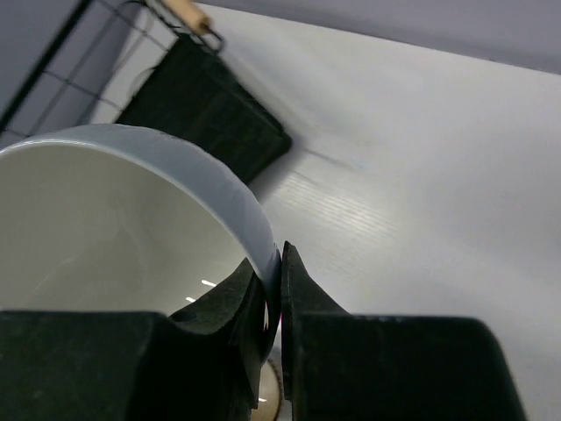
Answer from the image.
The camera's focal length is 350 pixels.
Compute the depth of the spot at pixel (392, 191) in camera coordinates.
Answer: approximately 44.2 centimeters
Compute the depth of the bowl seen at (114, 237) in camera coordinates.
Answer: approximately 15.4 centimeters
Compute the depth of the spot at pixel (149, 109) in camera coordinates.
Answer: approximately 61.5 centimeters
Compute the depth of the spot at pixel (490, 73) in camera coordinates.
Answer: approximately 41.5 centimeters
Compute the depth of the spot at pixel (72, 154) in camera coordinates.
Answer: approximately 12.1 centimeters
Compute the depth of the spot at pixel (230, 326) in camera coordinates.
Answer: approximately 6.2 centimeters
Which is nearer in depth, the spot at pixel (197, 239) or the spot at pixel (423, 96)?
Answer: the spot at pixel (197, 239)
